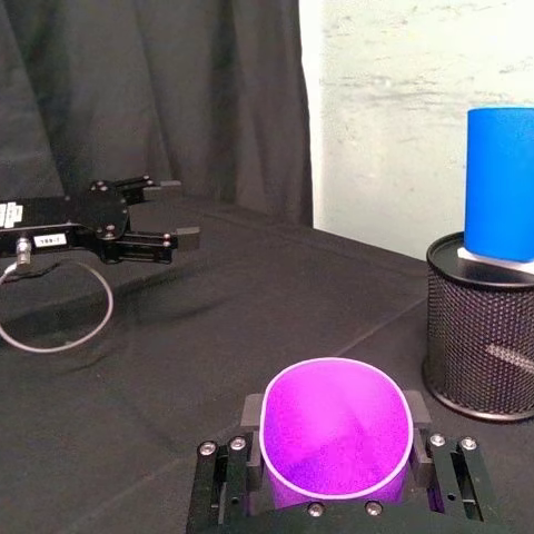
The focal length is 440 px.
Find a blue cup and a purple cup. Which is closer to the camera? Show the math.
Blue cup: at (522, 149), depth ≈ 22.6 cm
Purple cup: at (337, 419), depth ≈ 16.9 cm
Depths: 16.9 < 22.6
Answer: purple cup
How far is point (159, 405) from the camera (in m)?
0.308
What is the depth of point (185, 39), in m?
0.774
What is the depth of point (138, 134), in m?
0.786
